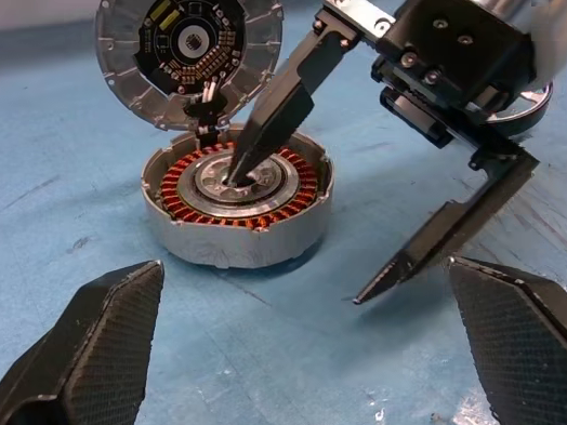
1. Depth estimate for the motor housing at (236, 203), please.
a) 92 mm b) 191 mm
b
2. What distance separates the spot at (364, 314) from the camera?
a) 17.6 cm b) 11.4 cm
a
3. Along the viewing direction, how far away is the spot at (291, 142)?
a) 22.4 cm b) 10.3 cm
a
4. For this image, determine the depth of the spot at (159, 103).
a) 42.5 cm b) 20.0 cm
b
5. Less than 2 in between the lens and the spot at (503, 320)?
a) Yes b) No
b
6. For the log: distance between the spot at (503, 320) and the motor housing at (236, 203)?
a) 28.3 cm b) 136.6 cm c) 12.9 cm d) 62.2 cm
c
